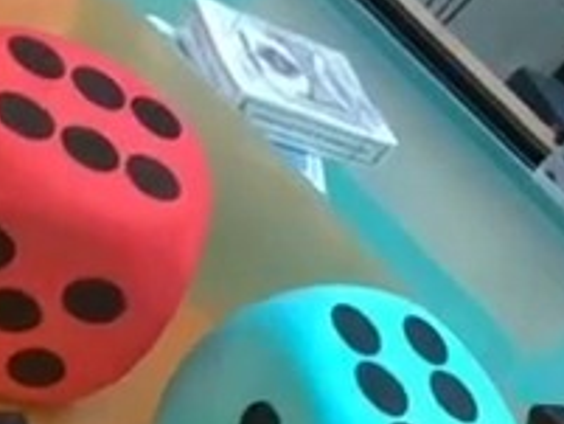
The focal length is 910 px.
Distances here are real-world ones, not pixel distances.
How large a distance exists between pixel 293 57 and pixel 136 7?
8.1 centimetres

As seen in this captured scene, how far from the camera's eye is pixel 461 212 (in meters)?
0.495

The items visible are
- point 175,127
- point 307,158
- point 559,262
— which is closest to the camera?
point 175,127

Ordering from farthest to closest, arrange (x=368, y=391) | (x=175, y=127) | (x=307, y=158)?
(x=307, y=158) > (x=175, y=127) > (x=368, y=391)

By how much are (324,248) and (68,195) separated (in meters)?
0.123

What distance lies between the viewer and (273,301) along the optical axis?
0.817 ft

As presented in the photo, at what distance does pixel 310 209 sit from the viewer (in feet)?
1.045

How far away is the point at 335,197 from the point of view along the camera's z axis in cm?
47.6

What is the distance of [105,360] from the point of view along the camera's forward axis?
0.809 ft

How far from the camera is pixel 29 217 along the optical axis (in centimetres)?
21.4

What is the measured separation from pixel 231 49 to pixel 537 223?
19.6cm

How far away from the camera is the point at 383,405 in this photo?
232 millimetres

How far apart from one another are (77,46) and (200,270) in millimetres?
109

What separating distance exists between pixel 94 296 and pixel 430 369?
96mm

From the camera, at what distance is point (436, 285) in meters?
0.476

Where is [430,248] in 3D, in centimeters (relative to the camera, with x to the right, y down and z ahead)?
(7.7, 2.0, 49.5)

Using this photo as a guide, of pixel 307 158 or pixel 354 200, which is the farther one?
pixel 354 200

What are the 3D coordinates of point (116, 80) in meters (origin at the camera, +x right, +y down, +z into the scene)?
(-0.049, -0.038, 0.266)

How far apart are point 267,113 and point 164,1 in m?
0.067

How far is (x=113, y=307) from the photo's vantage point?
0.768 feet

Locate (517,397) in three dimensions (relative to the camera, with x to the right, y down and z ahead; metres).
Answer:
(0.113, 0.090, 0.448)

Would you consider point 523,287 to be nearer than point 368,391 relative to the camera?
No
